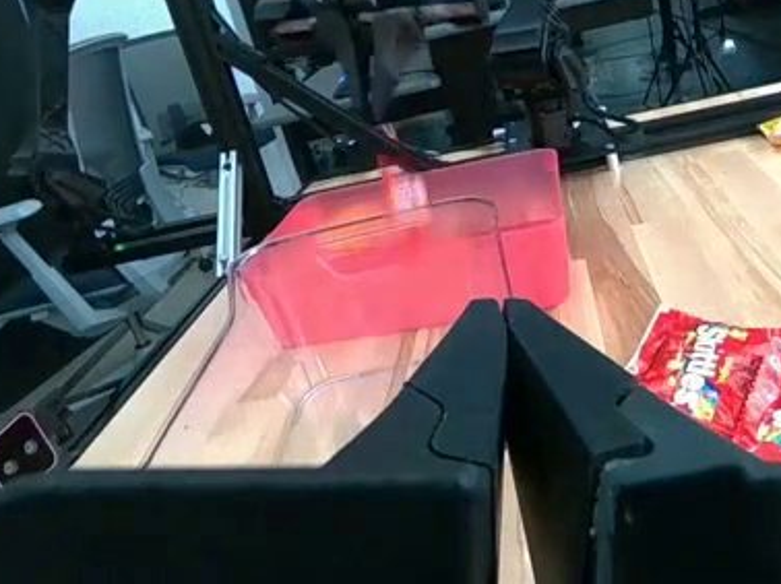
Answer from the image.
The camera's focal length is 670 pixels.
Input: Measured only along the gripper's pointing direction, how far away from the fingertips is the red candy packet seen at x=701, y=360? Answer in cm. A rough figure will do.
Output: 19
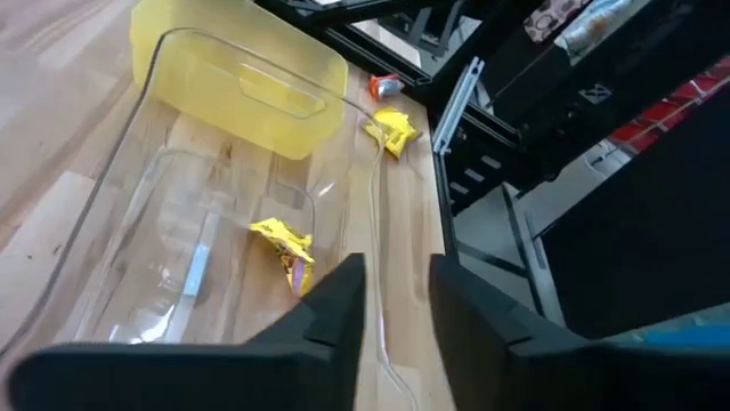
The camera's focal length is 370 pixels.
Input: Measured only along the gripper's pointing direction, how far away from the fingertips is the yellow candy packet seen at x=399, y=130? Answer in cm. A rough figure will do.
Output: 42
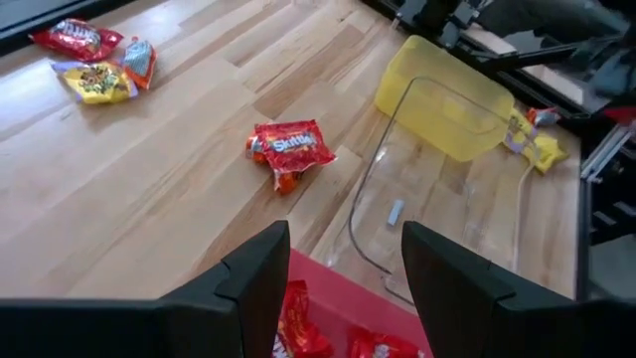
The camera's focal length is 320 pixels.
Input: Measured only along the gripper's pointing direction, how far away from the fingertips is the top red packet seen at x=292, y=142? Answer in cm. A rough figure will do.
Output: 27
